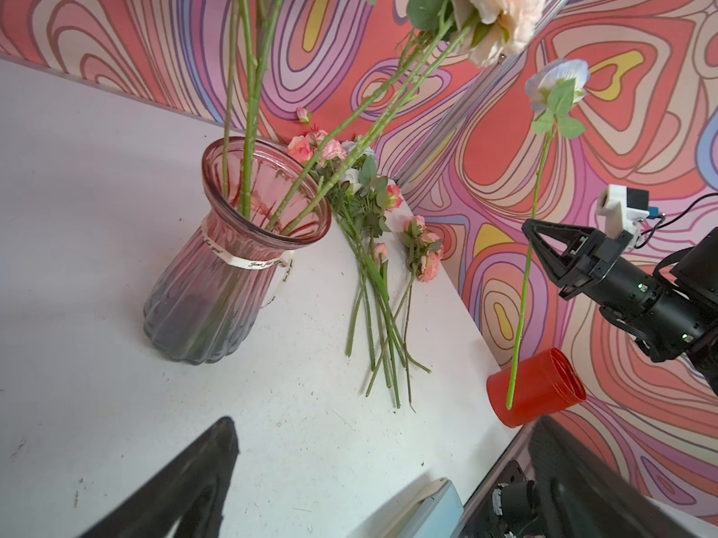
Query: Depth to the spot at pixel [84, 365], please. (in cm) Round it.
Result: About 29 cm.
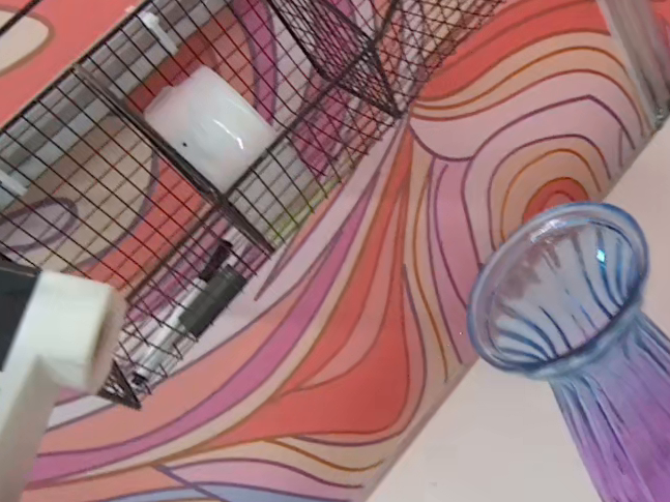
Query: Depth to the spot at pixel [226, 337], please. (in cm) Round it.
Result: About 63 cm.
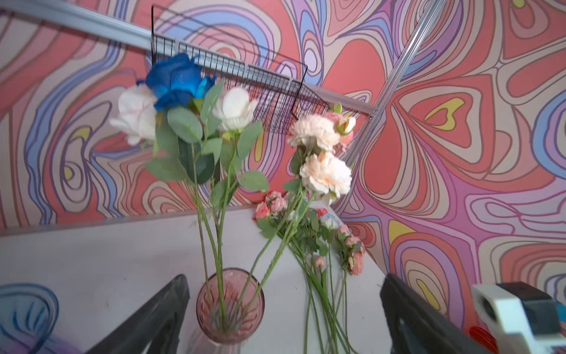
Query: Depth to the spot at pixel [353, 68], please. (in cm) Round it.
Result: About 68 cm.
